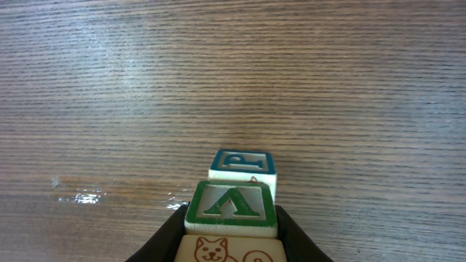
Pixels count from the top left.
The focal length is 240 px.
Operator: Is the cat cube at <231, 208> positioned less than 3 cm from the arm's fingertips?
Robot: yes
